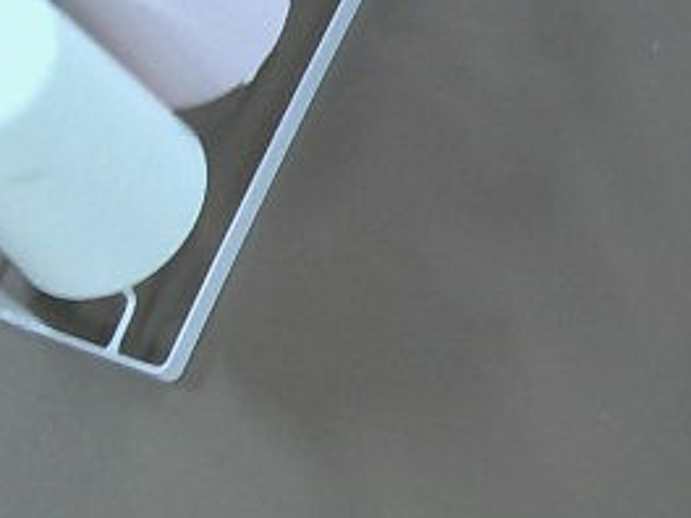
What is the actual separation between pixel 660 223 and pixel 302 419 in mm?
167

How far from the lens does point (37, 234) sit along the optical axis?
0.417 m

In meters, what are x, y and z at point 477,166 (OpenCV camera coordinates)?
(0.056, -0.039, 0.522)

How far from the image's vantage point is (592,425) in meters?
0.467

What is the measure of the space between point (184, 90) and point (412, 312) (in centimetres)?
12.5

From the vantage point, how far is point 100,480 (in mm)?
504

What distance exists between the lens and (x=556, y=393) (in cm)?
47.6

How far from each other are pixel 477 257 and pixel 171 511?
16.0 cm

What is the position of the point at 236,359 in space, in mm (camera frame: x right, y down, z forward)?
(-44, 42, 512)

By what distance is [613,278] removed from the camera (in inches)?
19.27

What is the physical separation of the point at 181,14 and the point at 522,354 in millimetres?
179

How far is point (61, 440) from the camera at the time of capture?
1.689 ft

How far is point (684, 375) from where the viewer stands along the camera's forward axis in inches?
18.38

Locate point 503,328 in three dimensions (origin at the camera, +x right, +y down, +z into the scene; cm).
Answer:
(6.4, 2.8, 49.1)

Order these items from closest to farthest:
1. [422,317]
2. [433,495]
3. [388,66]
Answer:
[433,495] → [422,317] → [388,66]

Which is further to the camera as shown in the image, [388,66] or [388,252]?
[388,66]

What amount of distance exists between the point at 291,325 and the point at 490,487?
0.357ft

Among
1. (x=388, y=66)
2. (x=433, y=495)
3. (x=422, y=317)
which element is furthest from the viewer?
(x=388, y=66)

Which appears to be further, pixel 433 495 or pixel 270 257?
pixel 270 257

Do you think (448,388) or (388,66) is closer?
(448,388)

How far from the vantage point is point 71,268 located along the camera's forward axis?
0.430 metres

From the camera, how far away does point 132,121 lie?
0.416m

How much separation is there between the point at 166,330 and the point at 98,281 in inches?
3.48
